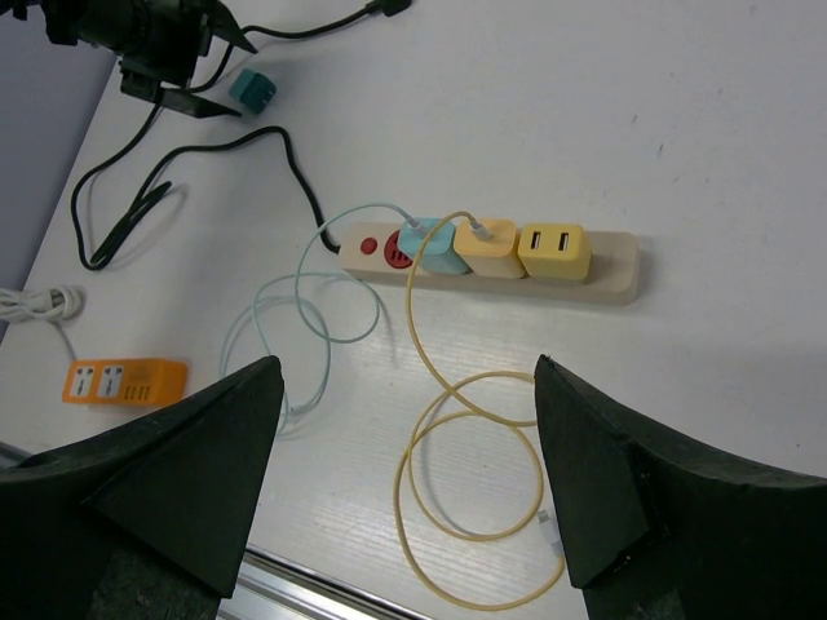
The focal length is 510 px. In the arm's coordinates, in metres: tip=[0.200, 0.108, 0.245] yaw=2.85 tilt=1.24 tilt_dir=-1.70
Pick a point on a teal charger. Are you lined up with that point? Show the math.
Teal charger: at (441, 258)
Going straight down, the gripper lands at: (571, 433)
Gap right in the picture ≈ -0.068 m
Gap up in the picture ≈ 0.122 m
Picture right, in the arm's axes = (cos(yaw), sin(yaw)) = (cos(2.85), sin(2.85)) = (-0.958, 0.287)
Picture up, in the arm's axes = (-sin(yaw), cos(yaw)) = (-0.287, -0.958)
Move = gap right * picture right + gap up * picture up = -0.068 * (-0.958, 0.287) + 0.122 * (-0.287, -0.958) = (0.030, -0.136) m
New position = tip + move = (0.200, 0.108) + (0.030, -0.136) = (0.230, -0.028) m
Length of the move = sqrt(0.030^2 + (-0.136)^2) = 0.139 m
Lined up (within 0.02 m)? 0.139 >= 0.02, so no
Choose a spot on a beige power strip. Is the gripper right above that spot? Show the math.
Beige power strip: at (368, 255)
Going straight down, the gripper lands at: (571, 433)
Gap right in the picture ≈ -0.153 m
Gap up in the picture ≈ 0.156 m
Picture right, in the arm's axes = (cos(yaw), sin(yaw)) = (cos(2.85), sin(2.85)) = (-0.958, 0.287)
Picture up, in the arm's axes = (-sin(yaw), cos(yaw)) = (-0.287, -0.958)
Move = gap right * picture right + gap up * picture up = -0.153 * (-0.958, 0.287) + 0.156 * (-0.287, -0.958) = (0.102, -0.193) m
New position = tip + move = (0.200, 0.108) + (0.102, -0.193) = (0.302, -0.085) m
Length of the move = sqrt(0.102^2 + (-0.193)^2) = 0.218 m
Lined up (within 0.02 m)? 0.218 >= 0.02, so no
